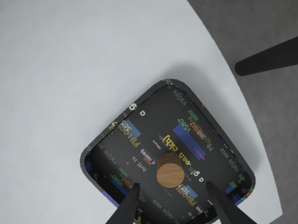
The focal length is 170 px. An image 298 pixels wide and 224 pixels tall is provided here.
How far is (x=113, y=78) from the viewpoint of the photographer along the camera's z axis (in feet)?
0.870

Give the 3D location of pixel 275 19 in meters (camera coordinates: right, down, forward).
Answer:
(0.807, -0.630, 0.818)

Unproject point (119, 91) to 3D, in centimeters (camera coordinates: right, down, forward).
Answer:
(-4.6, -3.2, 26.6)

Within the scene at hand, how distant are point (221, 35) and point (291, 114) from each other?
688 millimetres

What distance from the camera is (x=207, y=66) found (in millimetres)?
251

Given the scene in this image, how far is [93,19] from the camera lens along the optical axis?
260 millimetres

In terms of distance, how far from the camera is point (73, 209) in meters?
0.297

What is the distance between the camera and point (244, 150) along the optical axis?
256 millimetres

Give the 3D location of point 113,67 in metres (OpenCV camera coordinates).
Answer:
(-0.056, -0.069, 0.264)

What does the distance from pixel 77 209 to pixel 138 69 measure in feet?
0.959

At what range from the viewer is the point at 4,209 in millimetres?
328

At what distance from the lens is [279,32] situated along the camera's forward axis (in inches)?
32.39

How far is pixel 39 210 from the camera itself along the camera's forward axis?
1.014ft

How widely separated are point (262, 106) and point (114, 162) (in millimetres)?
960

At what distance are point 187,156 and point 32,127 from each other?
29.3 cm

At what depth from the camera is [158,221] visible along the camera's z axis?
278 millimetres
